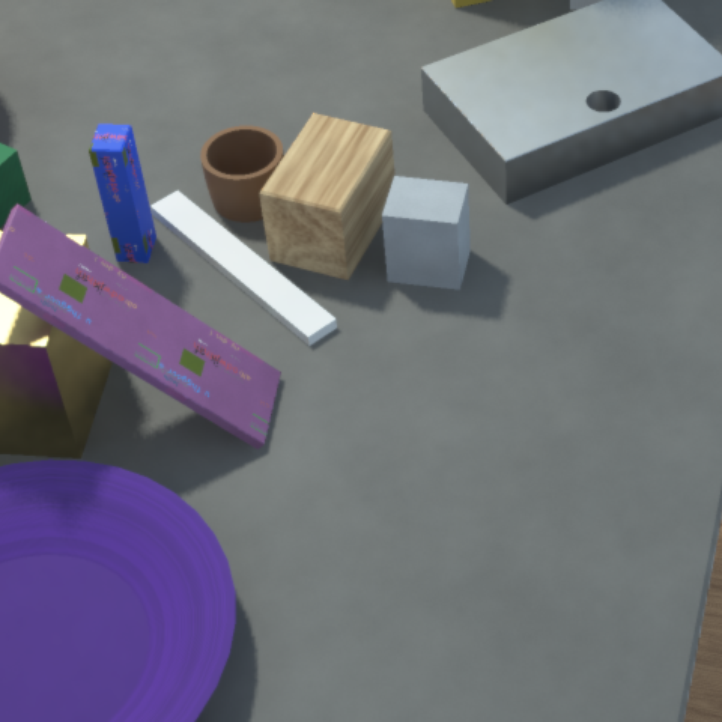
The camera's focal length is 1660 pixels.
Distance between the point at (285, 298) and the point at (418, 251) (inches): 2.7 inches
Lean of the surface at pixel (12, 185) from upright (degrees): 0 deg
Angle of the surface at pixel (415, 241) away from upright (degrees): 0 deg
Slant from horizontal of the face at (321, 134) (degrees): 0 deg
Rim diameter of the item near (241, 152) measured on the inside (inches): 1.4 inches
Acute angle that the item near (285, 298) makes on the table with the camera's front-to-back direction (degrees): 36 deg
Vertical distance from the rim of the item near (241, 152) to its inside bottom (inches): 1.1 inches
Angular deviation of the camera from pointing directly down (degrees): 43 deg
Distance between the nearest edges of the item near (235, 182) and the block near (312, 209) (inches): 0.4 inches
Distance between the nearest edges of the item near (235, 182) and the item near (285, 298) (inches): 0.3 inches
